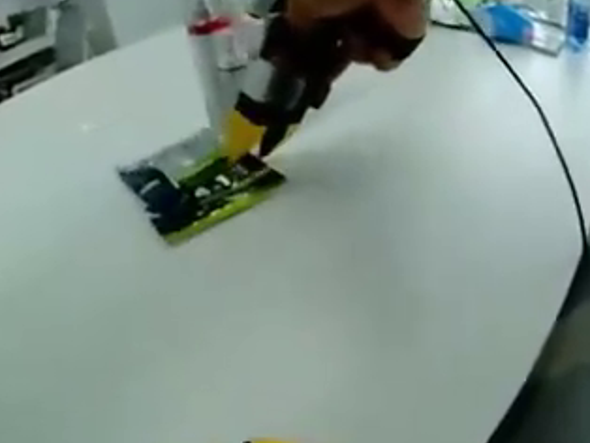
Along the camera's viewing axis, pixel (132, 121) is 0.51m out.
The camera is separated from pixel (294, 305) by 0.24m.
The distance from pixel (294, 305) to pixel (493, 335) is 0.13m.
Measured from the camera, pixel (117, 233) is 0.31m away.
The distance separating pixel (192, 383) and pixel (237, 198) is roughly 0.17m.
Pixel (237, 198) appears at a camera distance of 0.33m.
Pixel (192, 383) is at a depth of 0.20m.
Checking pixel (335, 152) against pixel (493, 335), the one with less depth is pixel (493, 335).
